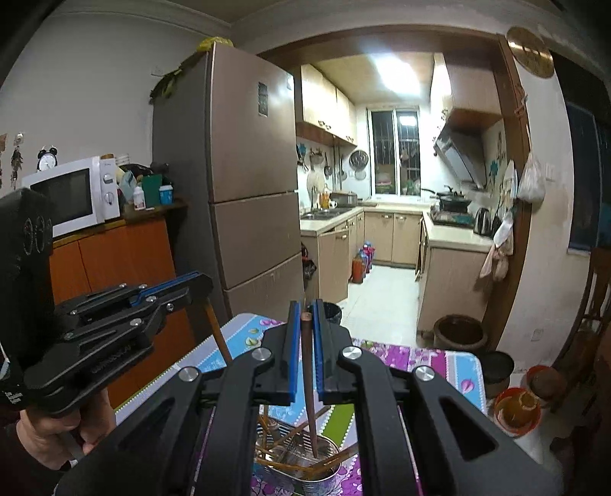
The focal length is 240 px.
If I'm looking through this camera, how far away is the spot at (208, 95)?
0.674 m.
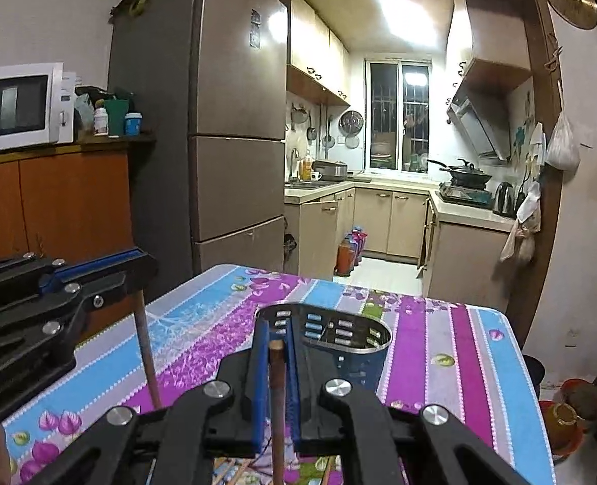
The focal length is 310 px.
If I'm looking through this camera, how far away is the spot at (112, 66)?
1.044 m.
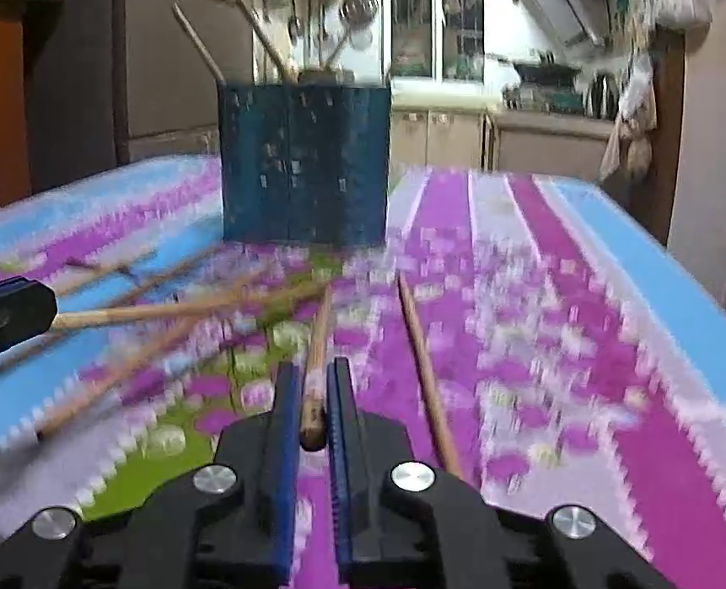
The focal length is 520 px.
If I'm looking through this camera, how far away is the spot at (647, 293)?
0.358 m.
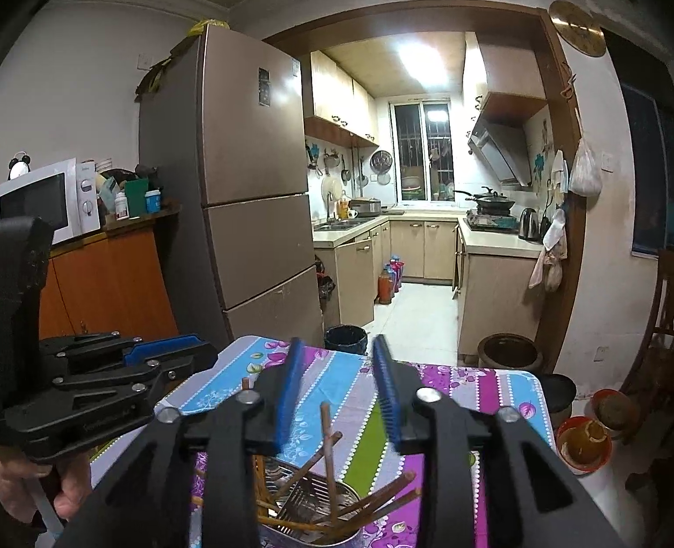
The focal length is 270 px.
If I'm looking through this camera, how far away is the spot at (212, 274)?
0.825 m.
